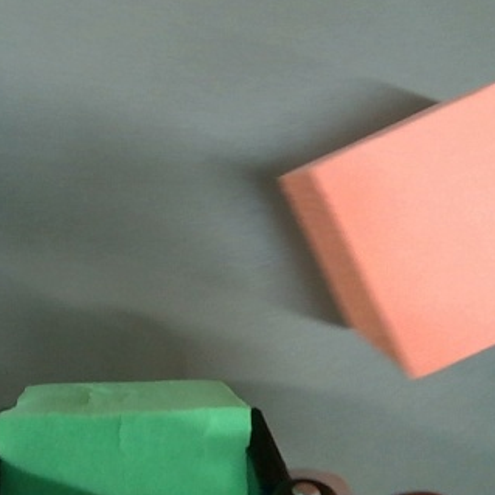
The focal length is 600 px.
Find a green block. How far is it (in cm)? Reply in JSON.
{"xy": [124, 475], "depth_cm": 12.9}
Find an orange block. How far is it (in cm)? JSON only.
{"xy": [463, 227], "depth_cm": 14.7}
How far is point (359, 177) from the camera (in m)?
0.15
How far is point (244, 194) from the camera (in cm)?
21.0
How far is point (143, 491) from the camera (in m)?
0.13
